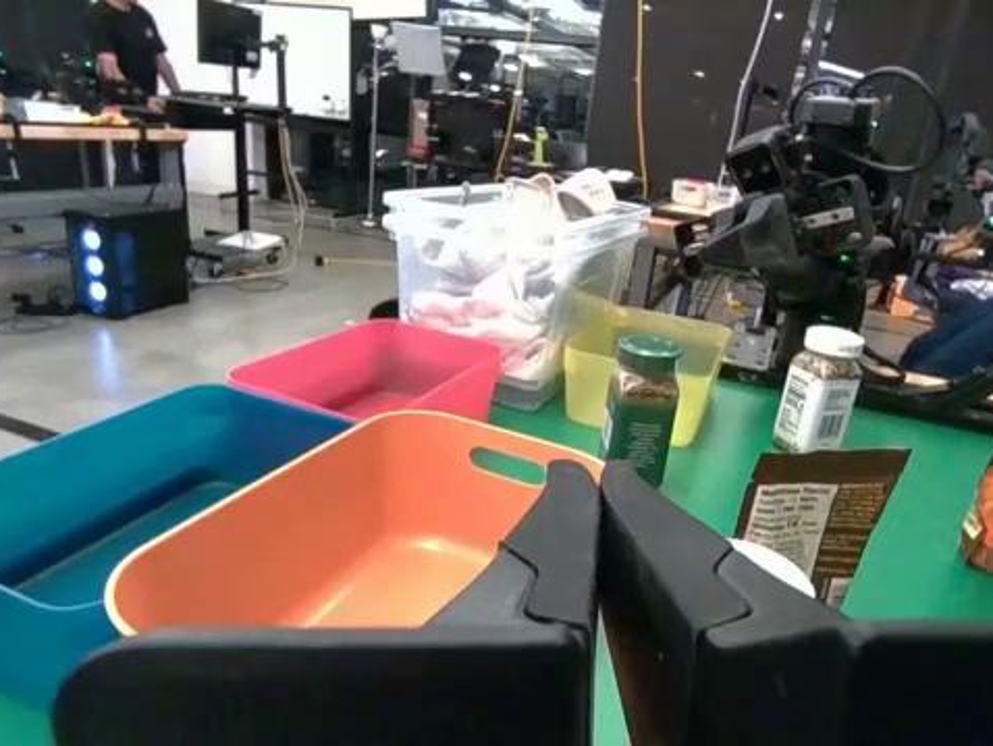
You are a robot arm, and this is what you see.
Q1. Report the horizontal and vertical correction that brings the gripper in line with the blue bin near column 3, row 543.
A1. Move the gripper 26.5 cm left and 12.8 cm down.

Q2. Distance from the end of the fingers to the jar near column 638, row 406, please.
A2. roughly 36.3 cm

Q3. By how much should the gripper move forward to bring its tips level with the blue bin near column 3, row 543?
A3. Estimated 17.8 cm.

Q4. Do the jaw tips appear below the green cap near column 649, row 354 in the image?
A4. Yes.

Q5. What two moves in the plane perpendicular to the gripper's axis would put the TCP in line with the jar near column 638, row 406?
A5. In the gripper frame, pointing the fingers straight at the jar near column 638, row 406 calls for a shift of 6.5 cm right and 12.0 cm down.

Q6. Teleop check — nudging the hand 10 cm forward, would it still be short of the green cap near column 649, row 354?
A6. yes

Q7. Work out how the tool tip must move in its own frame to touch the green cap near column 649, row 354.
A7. The fingertips will meet the green cap near column 649, row 354 after a gripper-frame move of 7.2 cm right, 8.4 cm down and 34.3 cm forward.

